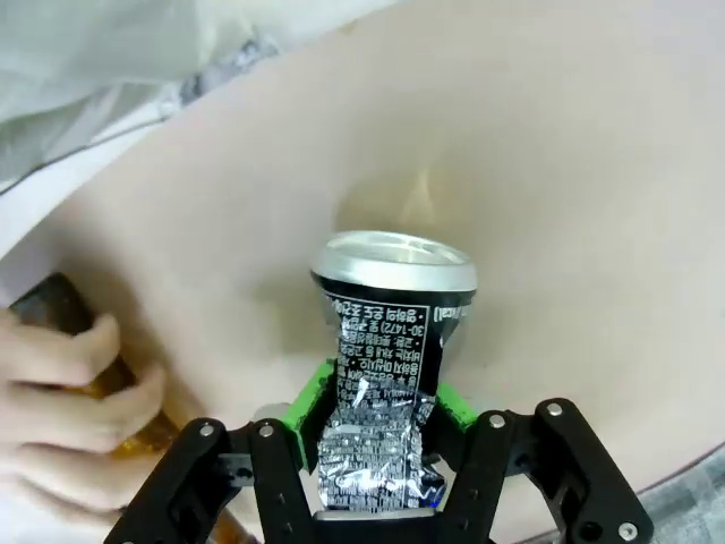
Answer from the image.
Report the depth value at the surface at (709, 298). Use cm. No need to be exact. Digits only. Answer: 15
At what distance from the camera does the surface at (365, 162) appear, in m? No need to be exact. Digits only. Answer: 0.13
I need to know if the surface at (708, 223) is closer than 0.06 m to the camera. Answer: No.
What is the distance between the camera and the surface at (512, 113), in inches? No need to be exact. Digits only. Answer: 5
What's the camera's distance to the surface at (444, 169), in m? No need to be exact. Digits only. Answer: 0.13
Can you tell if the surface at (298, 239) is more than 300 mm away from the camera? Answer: No.
